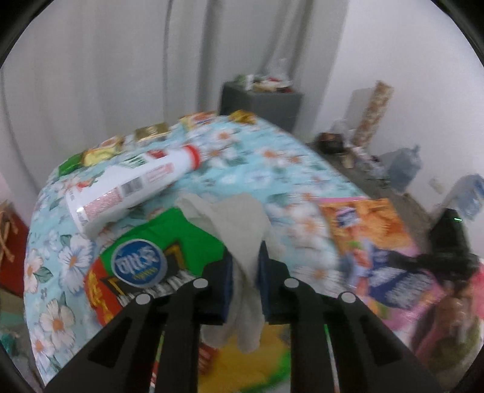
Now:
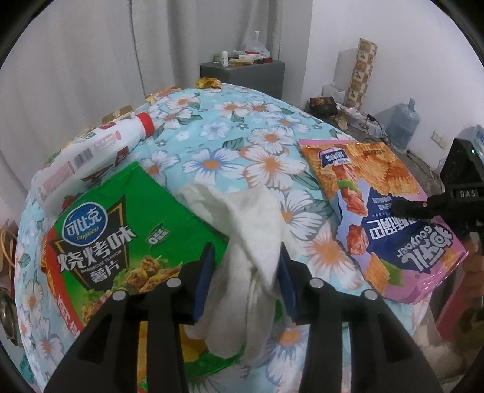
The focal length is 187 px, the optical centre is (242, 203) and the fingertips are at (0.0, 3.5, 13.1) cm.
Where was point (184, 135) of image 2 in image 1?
[232, 179]
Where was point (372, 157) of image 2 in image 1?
[377, 214]
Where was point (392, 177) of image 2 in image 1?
[391, 232]
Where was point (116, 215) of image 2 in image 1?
[174, 257]
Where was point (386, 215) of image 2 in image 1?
[383, 267]
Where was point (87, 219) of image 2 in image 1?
[142, 258]
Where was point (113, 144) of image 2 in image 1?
[164, 177]
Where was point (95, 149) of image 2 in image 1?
[145, 180]
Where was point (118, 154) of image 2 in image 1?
[165, 187]
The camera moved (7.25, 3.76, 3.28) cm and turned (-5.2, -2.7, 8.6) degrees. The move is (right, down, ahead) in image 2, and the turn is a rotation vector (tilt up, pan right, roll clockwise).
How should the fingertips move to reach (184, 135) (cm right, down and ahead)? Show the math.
Same point in image 1: (232, 179)
Lens distortion: too large to triangulate
Estimated depth ≈ 24.5 cm
Right of the camera ≈ -8.1 cm
Down from the camera ≈ -9.7 cm
Offset = (right, down, depth) − fingertips = (-8.1, -9.7, 24.5) − (0.0, 3.5, 13.1) = (-8.1, -13.2, 11.4) cm
Between the fingers? no
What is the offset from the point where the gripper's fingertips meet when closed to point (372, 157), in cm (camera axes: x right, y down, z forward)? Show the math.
Same point in image 1: (377, 214)
Lens distortion: too large to triangulate
Estimated depth ≈ 19.7 cm
Right of the camera ≈ 17.3 cm
Down from the camera ≈ -6.1 cm
Offset = (right, down, depth) − fingertips = (17.3, -6.1, 19.7) − (0.0, 3.5, 13.1) = (17.3, -9.6, 6.6) cm
Between the fingers? no
